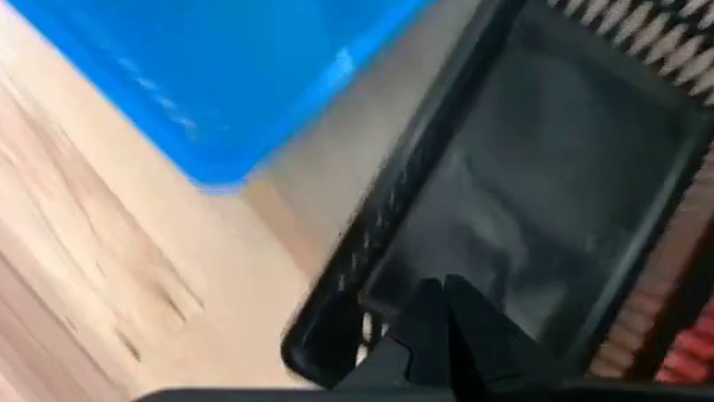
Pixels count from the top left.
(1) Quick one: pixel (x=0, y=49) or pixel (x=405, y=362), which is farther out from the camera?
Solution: Pixel (x=0, y=49).
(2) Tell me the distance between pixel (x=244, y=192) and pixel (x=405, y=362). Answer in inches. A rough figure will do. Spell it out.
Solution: Six inches.
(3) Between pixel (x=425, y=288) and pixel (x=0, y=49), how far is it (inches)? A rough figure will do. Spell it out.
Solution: Nine inches.
